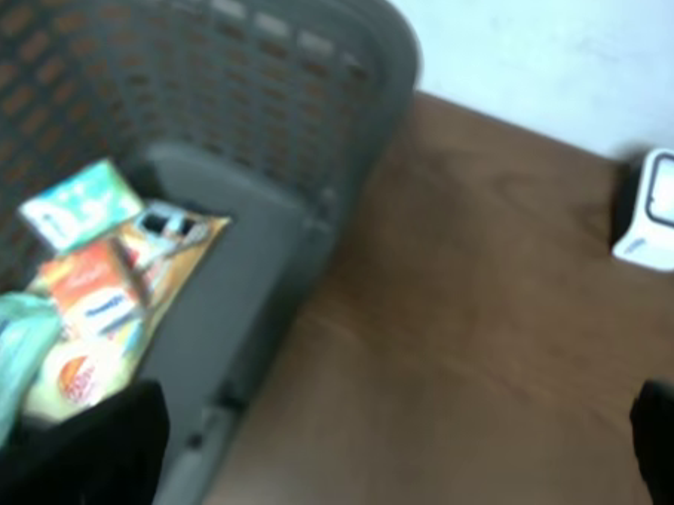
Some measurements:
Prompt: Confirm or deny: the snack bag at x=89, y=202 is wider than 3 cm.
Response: Yes

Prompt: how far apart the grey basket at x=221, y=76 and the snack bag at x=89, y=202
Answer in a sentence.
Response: It's about 15.5 cm.

